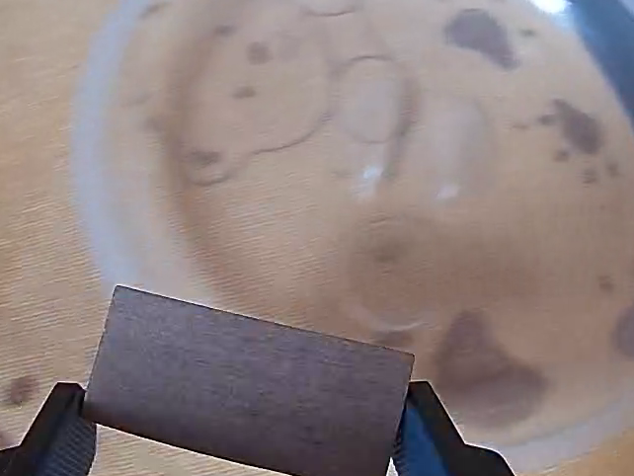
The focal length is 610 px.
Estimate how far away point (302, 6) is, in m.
0.238
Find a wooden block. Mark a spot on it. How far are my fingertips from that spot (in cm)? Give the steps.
Where the fingertips would meet: pixel (251, 403), depth: about 12.9 cm
Wooden block: pixel (218, 384), depth: about 11.1 cm
Forward = object depth - fingertip depth = 11.1 - 12.9 = -1.8 cm
Right of the fingertips: about -0.6 cm
Down from the fingertips: about -0.9 cm
Total distance = sqrt(forward^2 + right^2 + down^2) = sqrt((-1.8)^2 + (-0.6)^2 + (-0.9)^2) = 2.1 cm
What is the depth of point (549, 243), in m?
0.199
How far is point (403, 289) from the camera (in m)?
0.196
